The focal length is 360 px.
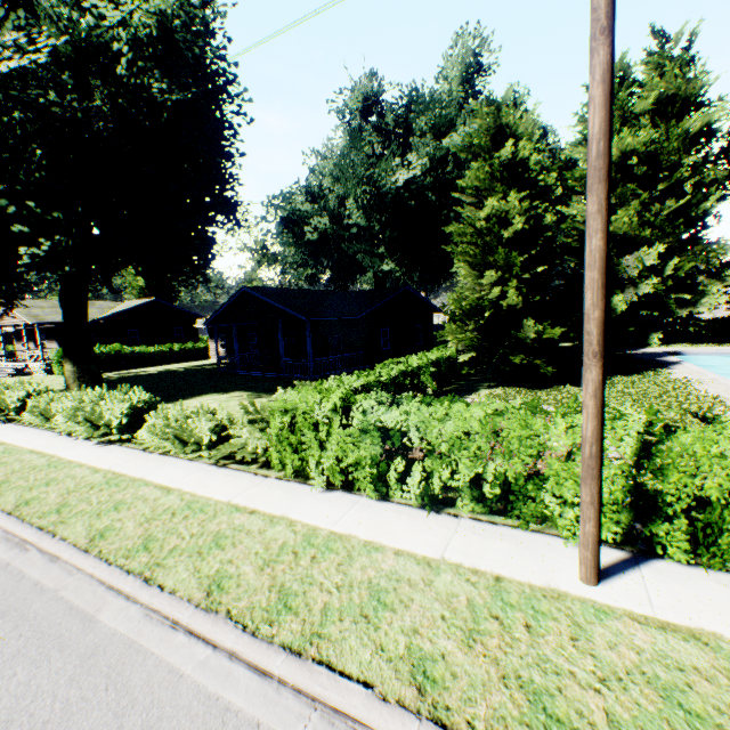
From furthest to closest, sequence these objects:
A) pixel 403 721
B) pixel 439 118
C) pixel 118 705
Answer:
pixel 439 118 → pixel 118 705 → pixel 403 721

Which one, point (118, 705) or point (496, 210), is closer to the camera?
point (118, 705)

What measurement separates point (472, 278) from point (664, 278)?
2266 cm

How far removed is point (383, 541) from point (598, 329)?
3.91 meters

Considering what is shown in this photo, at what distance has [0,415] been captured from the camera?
14289 mm

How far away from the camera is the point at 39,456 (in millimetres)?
9727

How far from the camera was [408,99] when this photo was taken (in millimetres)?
34750

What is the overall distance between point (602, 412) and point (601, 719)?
2.61 m

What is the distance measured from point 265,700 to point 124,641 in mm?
1823

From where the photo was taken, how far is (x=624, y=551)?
4.77 metres

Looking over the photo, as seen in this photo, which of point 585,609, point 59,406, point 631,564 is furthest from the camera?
point 59,406

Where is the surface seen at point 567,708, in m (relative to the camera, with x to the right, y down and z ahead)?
(1.62, 2.74, 2.91)

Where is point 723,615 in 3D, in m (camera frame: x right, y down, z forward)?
(3.66, 2.55, 3.72)

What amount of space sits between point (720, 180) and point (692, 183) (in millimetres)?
2430

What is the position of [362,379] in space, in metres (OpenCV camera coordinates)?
(-0.08, 0.38, 9.67)

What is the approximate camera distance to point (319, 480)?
22.5 ft

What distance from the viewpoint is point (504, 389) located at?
15.5 meters

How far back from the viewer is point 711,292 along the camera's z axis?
93.0ft

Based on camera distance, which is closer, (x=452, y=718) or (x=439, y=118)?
(x=452, y=718)

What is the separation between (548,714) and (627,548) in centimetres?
284

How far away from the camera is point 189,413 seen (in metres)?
10.2

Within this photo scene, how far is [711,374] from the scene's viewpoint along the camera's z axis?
54.5 ft
